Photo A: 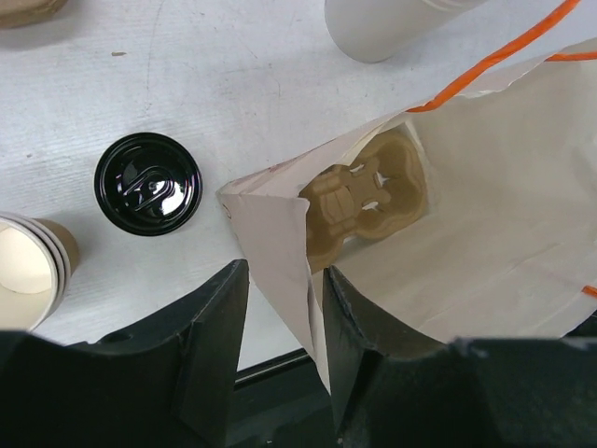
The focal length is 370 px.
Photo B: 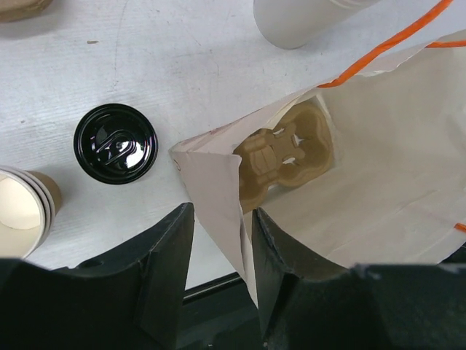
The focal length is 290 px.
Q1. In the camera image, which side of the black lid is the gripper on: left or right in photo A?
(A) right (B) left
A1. (A) right

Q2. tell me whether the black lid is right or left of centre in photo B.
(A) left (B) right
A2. (A) left

